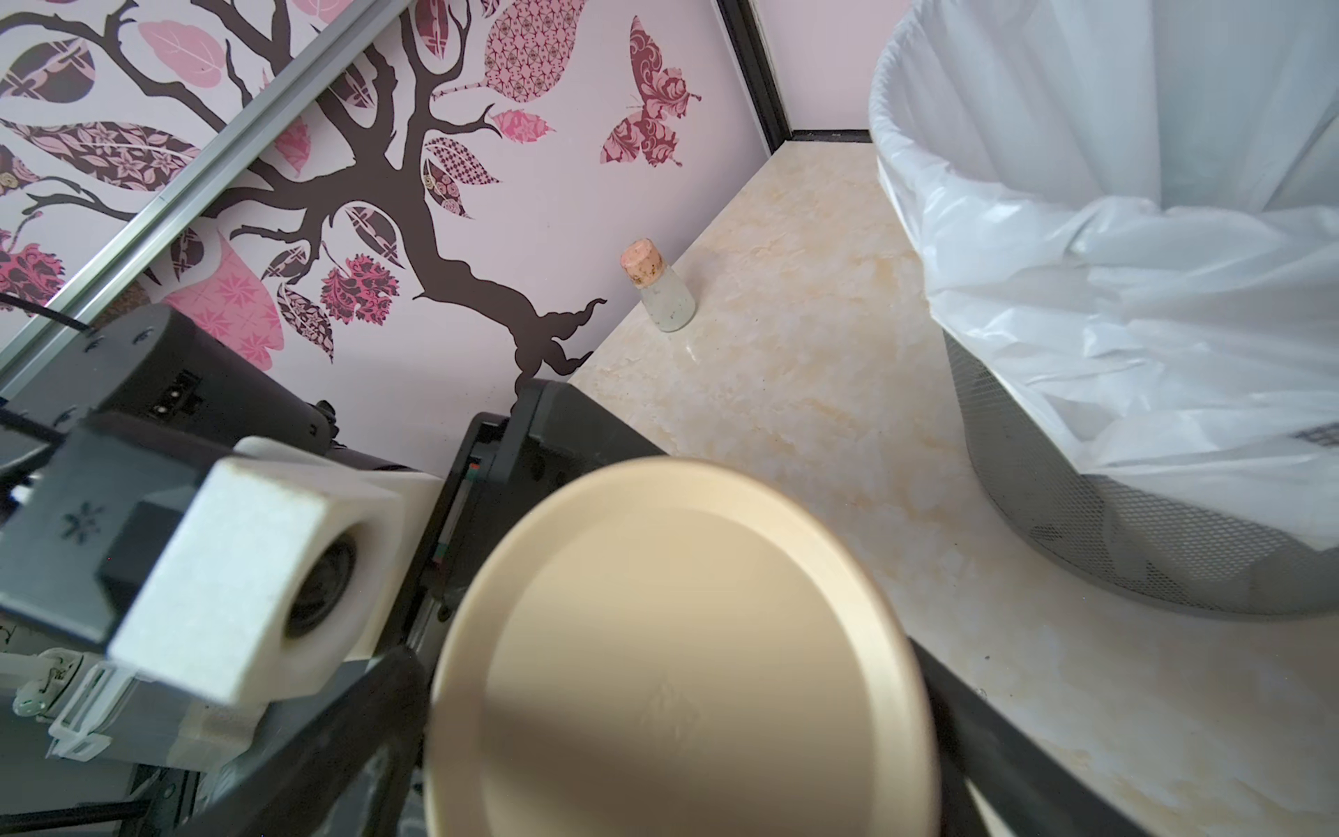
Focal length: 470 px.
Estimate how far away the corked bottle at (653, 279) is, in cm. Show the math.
True size: about 12.0 cm
Endpoints: (631, 246), (684, 325)
Apparent size = sqrt((684 - 631)^2 + (325 - 246)^2) = 95 px
Depth = focal length * true size / apparent size = 470 * 12.0 / 95 = 59.4 cm
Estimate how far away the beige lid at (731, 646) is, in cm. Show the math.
True size: about 7.9 cm
Endpoints: (445, 646), (909, 646)
Apparent size = 909 - 445 = 464 px
Depth = focal length * true size / apparent size = 470 * 7.9 / 464 = 8.0 cm
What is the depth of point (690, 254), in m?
0.735
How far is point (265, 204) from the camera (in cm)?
51.1
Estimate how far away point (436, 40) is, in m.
0.532
